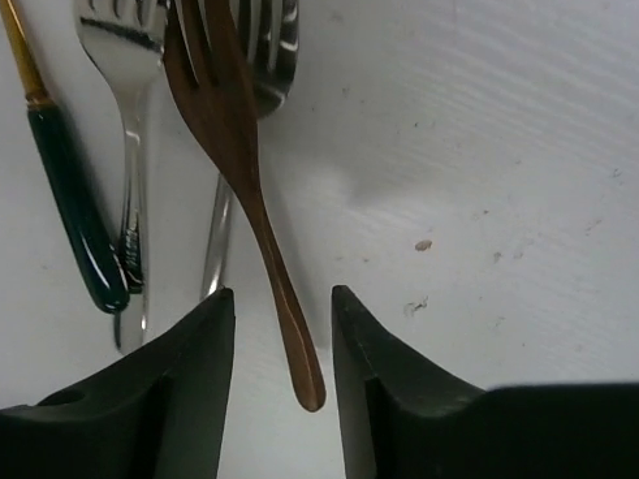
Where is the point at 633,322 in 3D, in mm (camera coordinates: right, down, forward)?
(109, 29, 181)

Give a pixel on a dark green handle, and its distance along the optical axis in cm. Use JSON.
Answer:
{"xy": [78, 215], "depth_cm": 17.6}

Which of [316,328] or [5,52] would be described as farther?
[316,328]

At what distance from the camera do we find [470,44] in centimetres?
13.8

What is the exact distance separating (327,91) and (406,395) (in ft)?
0.33

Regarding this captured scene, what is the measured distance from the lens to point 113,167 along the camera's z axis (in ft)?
0.57

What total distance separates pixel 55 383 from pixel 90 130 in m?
0.15

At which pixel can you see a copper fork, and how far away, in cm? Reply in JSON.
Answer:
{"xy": [223, 111], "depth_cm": 14.0}

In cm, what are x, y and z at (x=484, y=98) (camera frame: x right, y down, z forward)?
(4.6, -4.0, 14.5)

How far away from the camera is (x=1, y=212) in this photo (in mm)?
193

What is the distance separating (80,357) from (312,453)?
12.0cm

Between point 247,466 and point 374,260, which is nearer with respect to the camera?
point 374,260

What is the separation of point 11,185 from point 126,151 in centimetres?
5.4

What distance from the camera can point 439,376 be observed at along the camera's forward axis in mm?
83

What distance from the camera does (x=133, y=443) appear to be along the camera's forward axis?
0.194 feet

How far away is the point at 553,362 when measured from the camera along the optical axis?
0.645 feet

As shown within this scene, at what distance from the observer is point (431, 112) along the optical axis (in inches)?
5.90

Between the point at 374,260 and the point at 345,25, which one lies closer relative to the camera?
the point at 345,25

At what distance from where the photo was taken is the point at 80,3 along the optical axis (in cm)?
13.6
